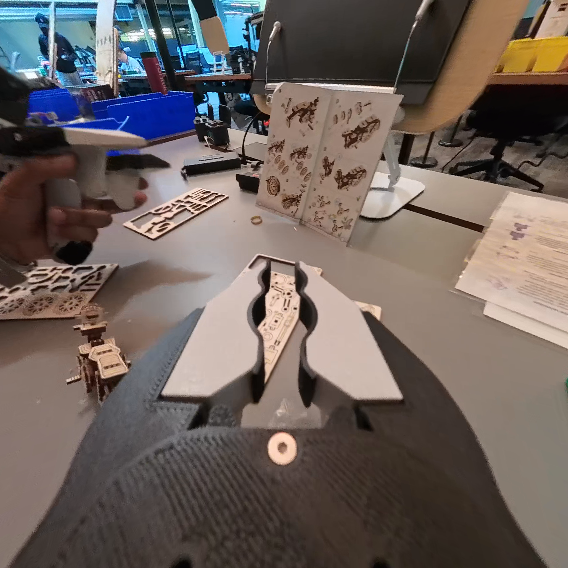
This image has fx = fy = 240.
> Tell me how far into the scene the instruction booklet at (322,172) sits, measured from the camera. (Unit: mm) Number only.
319
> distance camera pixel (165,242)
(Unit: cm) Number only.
35.5
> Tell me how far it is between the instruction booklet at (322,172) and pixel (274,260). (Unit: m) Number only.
0.137
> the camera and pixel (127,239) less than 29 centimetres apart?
no
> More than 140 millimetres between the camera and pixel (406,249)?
yes
